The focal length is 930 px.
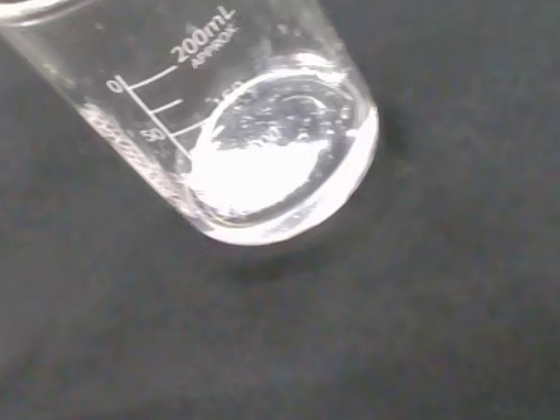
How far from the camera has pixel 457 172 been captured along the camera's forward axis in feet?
0.791

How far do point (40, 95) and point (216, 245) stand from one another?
0.386 ft

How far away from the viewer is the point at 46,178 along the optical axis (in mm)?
315

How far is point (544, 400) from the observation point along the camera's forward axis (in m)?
0.199

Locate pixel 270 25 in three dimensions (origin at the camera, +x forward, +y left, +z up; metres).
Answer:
(0.207, 0.002, 0.041)

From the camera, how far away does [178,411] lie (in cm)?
23.9

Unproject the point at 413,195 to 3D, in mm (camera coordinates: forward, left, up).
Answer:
(243, -35, 4)

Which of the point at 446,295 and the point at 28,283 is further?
the point at 28,283

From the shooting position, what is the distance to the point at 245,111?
21.5cm

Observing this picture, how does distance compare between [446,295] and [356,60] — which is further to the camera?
[356,60]

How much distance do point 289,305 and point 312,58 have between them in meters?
0.064

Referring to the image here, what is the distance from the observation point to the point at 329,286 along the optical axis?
23.9cm

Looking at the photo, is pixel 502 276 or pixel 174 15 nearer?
pixel 174 15

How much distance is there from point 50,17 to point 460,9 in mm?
134

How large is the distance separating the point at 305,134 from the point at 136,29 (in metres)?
0.057

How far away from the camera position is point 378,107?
0.265 meters

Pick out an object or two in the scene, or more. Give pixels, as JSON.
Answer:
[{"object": "beaker", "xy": [187, 76]}]

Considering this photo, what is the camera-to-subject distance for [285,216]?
24.2cm
